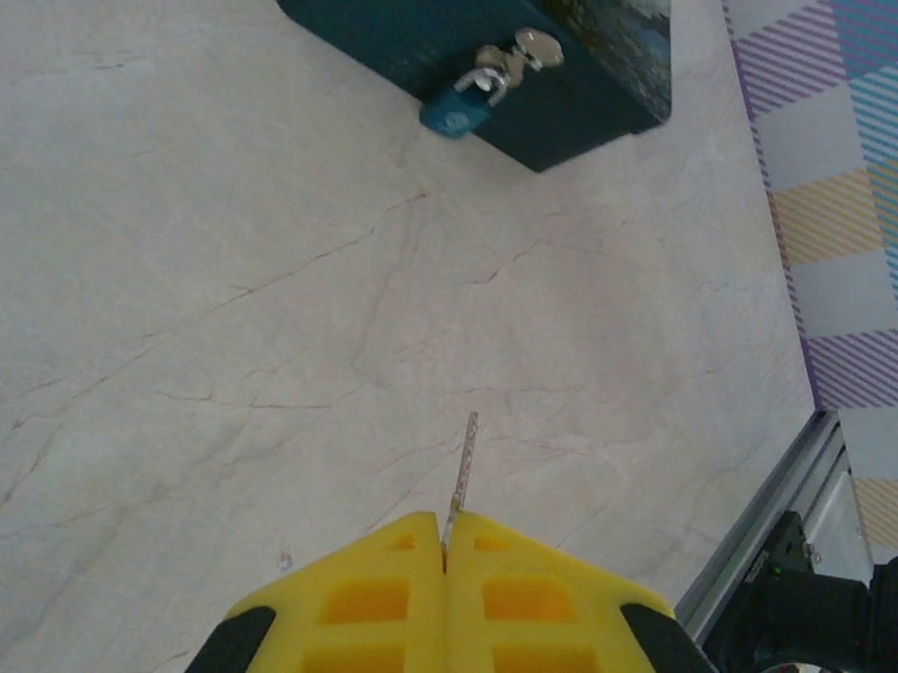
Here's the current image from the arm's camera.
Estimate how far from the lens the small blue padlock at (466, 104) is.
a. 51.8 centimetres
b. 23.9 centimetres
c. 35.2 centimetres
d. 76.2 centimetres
b
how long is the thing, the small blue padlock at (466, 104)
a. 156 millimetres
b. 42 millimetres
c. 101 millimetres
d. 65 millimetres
b
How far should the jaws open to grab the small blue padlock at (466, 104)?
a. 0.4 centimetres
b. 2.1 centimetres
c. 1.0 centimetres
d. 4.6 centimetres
b
